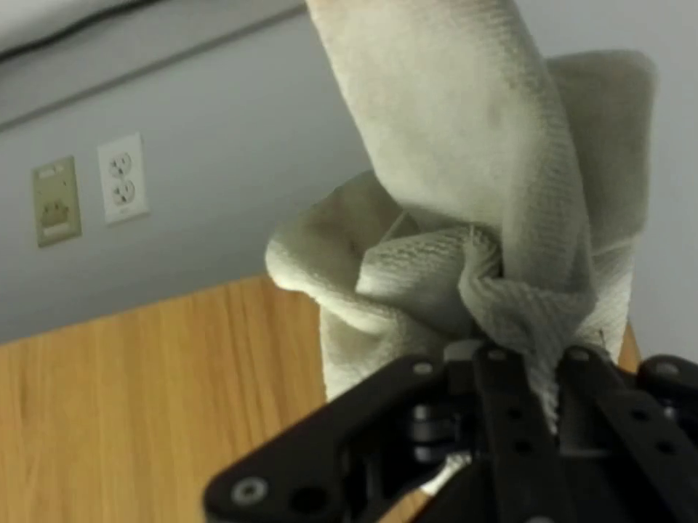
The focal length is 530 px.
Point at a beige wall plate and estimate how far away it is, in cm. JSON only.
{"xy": [56, 201], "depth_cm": 74.2}
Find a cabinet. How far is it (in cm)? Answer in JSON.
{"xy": [119, 407], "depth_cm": 23.1}
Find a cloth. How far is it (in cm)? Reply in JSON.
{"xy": [462, 131], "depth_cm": 14.9}
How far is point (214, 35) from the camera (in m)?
0.72
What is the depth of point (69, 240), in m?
0.73
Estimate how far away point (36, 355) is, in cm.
24.8
